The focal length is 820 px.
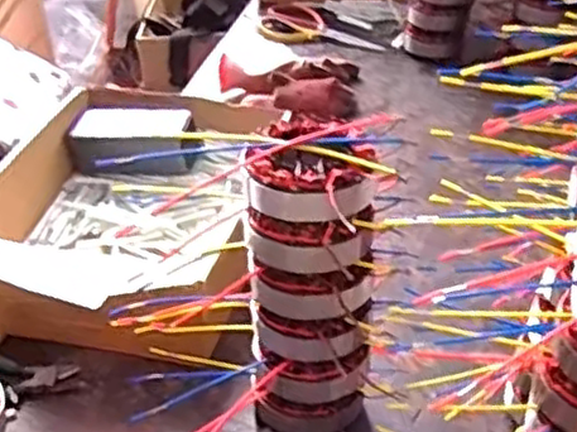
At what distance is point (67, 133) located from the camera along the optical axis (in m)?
0.874

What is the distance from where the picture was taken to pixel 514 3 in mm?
1123

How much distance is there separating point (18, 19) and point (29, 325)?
1.267 metres

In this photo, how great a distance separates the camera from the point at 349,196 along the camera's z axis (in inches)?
20.14

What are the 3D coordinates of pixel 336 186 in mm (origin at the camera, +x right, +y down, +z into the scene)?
(29, -17, 500)

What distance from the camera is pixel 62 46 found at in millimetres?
2049

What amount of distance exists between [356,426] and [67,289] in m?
0.258

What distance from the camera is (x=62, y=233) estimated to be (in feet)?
2.690

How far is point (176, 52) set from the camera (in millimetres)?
1443

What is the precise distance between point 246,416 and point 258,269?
15.0 centimetres

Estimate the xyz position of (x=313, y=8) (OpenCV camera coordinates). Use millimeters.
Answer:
(39, -315, 1296)

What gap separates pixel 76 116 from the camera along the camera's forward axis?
2.905ft

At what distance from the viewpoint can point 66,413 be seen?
65.7 cm

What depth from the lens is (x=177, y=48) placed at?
144.1 centimetres

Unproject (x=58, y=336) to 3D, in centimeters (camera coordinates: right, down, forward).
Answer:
(-19.8, 10.4, 70.3)

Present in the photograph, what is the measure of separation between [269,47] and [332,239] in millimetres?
740

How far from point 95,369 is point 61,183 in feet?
0.865
